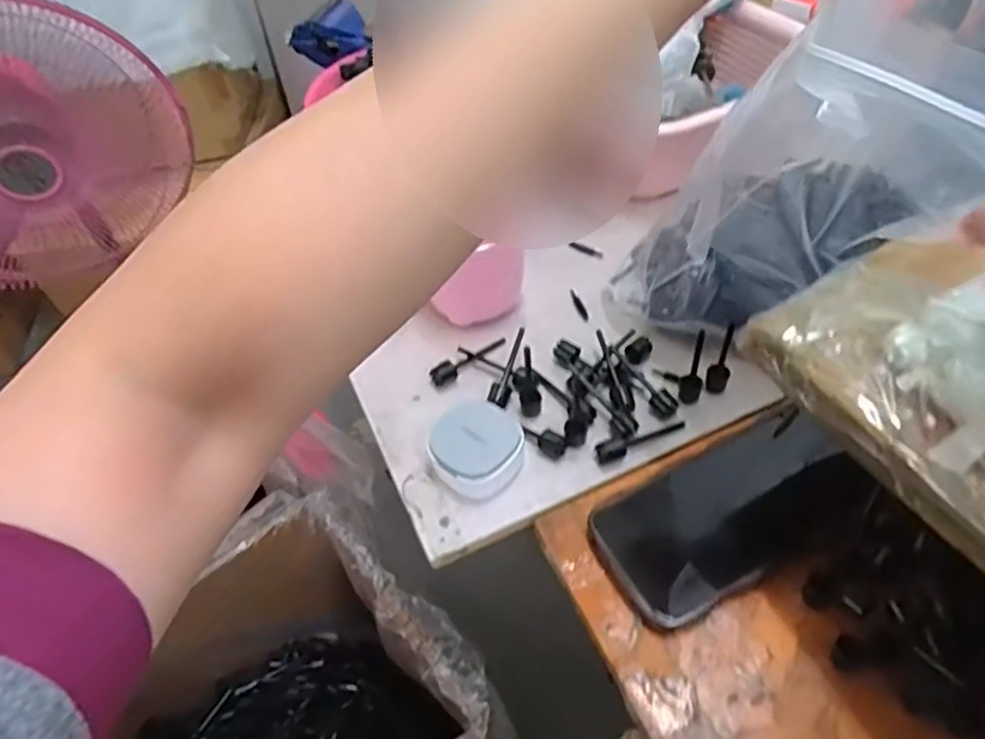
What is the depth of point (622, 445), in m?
0.42
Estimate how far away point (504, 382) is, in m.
0.46
